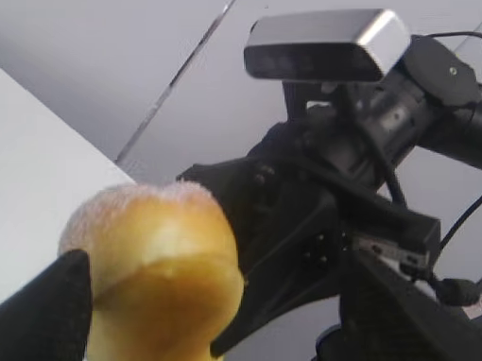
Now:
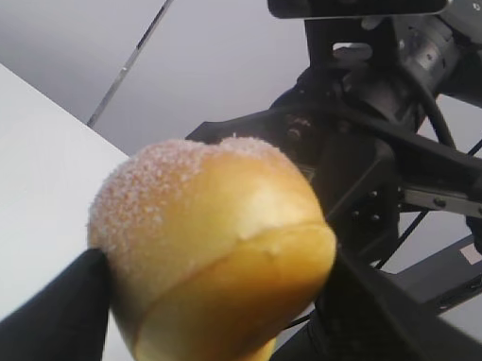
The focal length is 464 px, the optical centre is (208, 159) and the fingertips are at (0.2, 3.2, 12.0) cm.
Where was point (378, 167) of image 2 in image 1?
[321, 214]
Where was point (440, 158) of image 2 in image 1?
[379, 209]
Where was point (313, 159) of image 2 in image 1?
[271, 202]
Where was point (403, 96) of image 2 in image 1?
[361, 151]
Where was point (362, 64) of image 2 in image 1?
[329, 121]
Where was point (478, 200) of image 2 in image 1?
[406, 249]
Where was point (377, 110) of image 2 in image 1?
[330, 162]
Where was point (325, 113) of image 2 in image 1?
[287, 163]
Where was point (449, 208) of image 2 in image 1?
[384, 254]
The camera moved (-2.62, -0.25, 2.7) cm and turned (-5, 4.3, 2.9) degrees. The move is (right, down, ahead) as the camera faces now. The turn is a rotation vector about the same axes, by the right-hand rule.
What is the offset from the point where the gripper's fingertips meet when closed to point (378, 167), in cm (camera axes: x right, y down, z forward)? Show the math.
Match in image 1: (321, 214)
Lens distortion: small
With the camera's turn undone = (321, 214) rotated by (5, -4.3, -2.9) degrees = (286, 168)
Shift in x = 286 - 378 = -92 px
Pixels from centre = 286 - 208 = 78 px
Depth = (focal length · move right - pixels from centre · move ahead) / shift = (464 · (-2.62) - 78 · 2.7) / (-92) = (-1215.68 - 210.6) / (-92) = -1426.28 / (-92) = 15.5 cm
Right of the camera = (x - centre x) · depth / focal length = (378 - 208) · 15.5 / 464 = 5.7 cm
Down from the camera = (y - centre y) · depth / focal length = (167 - 159) · 15.5 / 464 = 0.3 cm
From the fingertips = (right, down, depth) - fingertips = (5.7, 0.3, 15.5) - (0.2, 3.2, 12.0) = (5.5, -2.9, 3.5) cm
Between the fingers? no
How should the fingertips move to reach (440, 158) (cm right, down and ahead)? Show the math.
Match in image 1: (379, 209)
Lens distortion: small
With the camera's turn undone = (379, 209) rotated by (5, -4.3, -2.9) degrees = (341, 160)
Shift in x = 341 - 440 = -99 px
Pixels from centre = 341 - 208 = 133 px
Depth = (focal length · move right - pixels from centre · move ahead) / shift = (464 · (-2.62) - 133 · 2.7) / (-99) = (-1215.68 - 359.1) / (-99) = -1574.78 / (-99) = 15.9 cm
Right of the camera = (x - centre x) · depth / focal length = (440 - 208) · 15.9 / 464 = 8.0 cm
Down from the camera = (y - centre y) · depth / focal length = (158 - 159) · 15.9 / 464 = 0.0 cm
From the fingertips = (right, down, depth) - fingertips = (8.0, 0.0, 15.9) - (0.2, 3.2, 12.0) = (7.8, -3.2, 3.9) cm
Between the fingers? no
